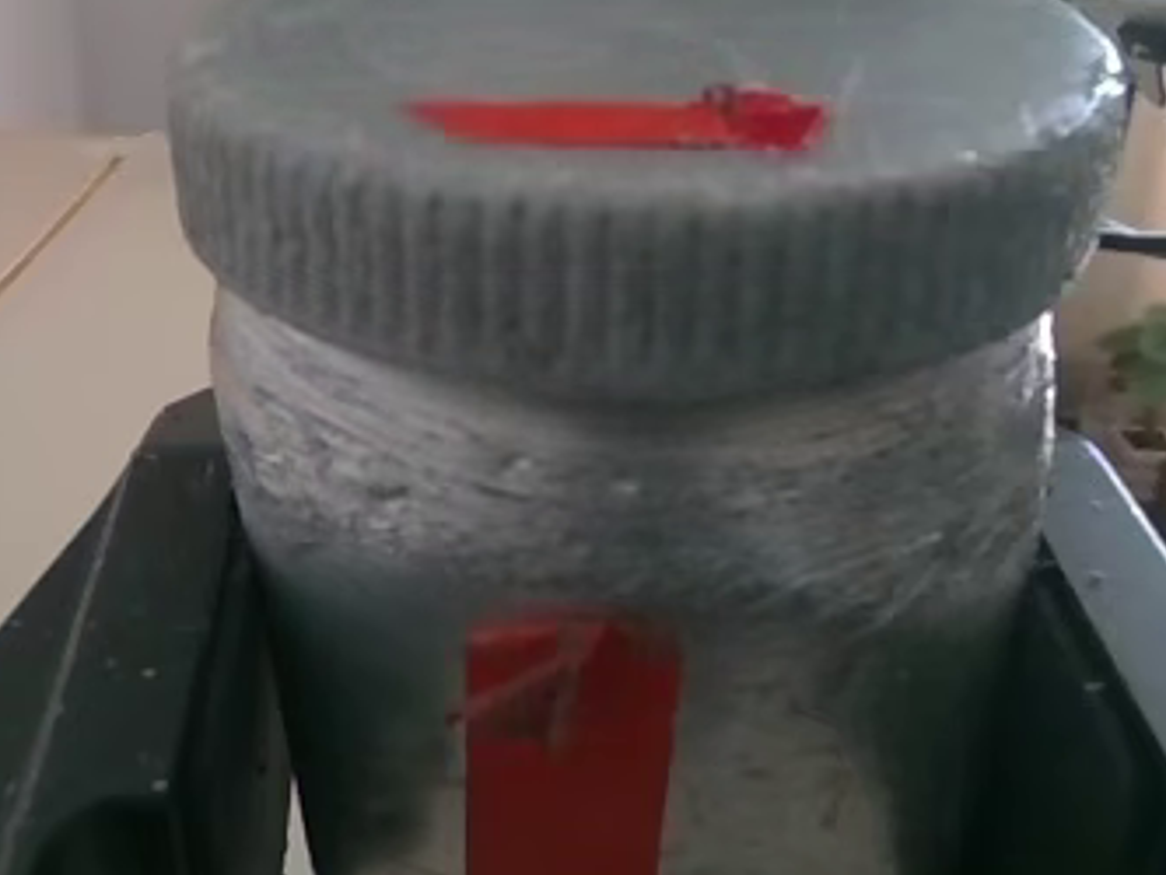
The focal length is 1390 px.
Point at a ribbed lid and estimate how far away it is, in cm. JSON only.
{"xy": [597, 274], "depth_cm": 5.3}
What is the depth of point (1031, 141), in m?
0.057
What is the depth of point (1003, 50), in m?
0.066
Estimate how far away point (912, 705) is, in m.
0.066
